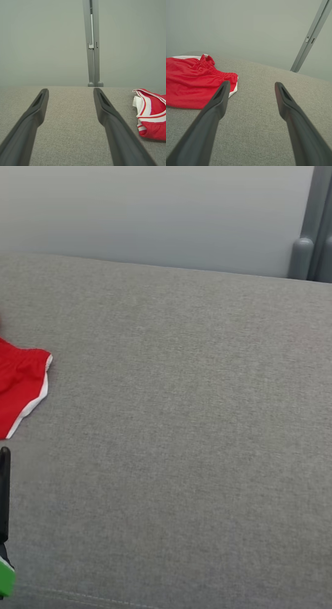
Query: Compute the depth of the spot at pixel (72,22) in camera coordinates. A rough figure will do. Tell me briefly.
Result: Maybe 59 cm.
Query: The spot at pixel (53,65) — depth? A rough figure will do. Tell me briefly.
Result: 71 cm from the camera.
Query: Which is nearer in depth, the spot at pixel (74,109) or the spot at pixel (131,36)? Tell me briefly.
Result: I'd say the spot at pixel (74,109).
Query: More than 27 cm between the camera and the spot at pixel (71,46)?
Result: yes
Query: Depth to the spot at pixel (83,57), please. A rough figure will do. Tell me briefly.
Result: It's 67 cm away.
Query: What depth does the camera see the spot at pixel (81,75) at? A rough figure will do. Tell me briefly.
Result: It's about 72 cm away.
